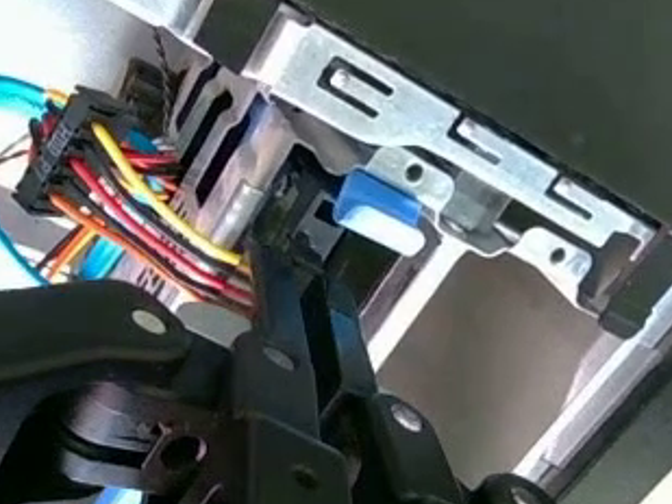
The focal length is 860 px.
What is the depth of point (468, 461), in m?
0.21
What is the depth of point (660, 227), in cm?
15.6
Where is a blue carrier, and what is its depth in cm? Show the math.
Location: (375, 205)
Endpoints: (339, 192), (421, 232)
Apparent size = √((421 − 339)² + (232 − 192)²) = 91 px
Actual size ≈ 1.7 cm
Depth = focal length × actual size / apparent size = 860 × 1.7 / 91 = 16.1 cm
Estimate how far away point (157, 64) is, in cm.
29.1
